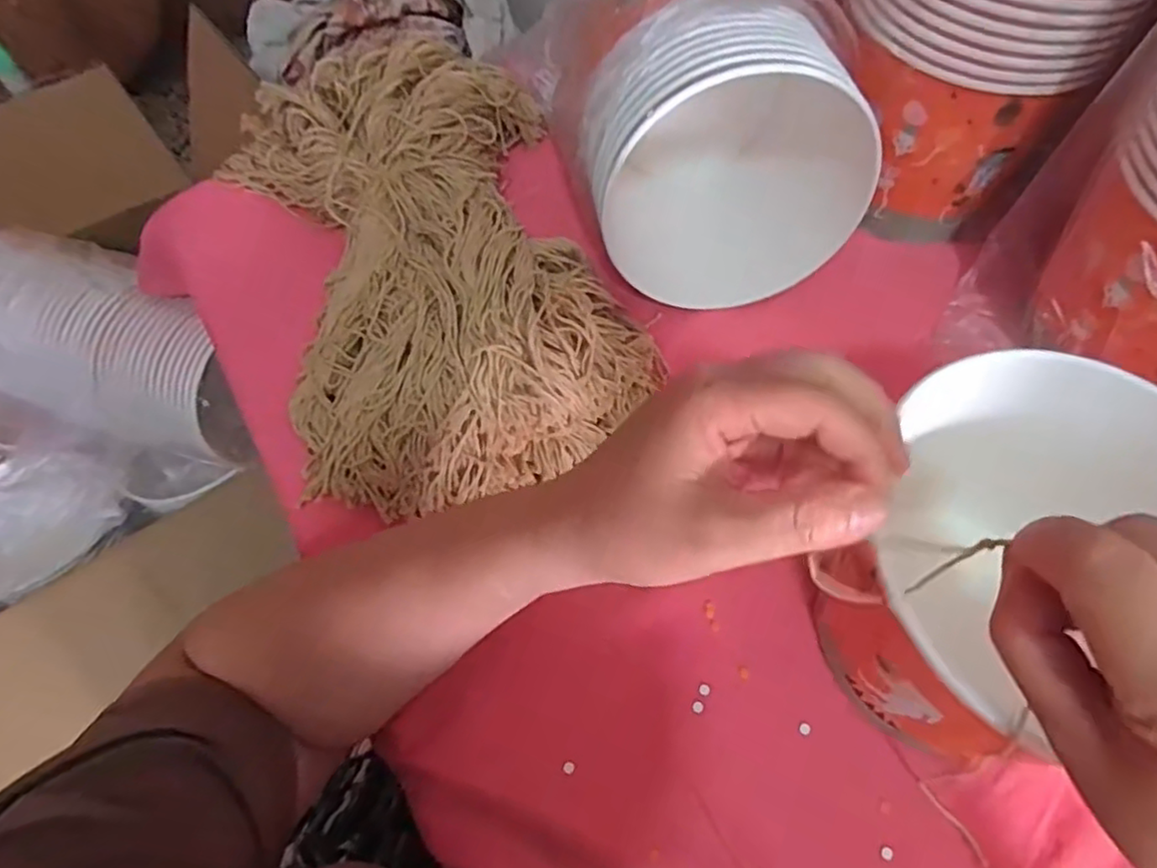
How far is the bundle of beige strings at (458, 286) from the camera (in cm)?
43.3
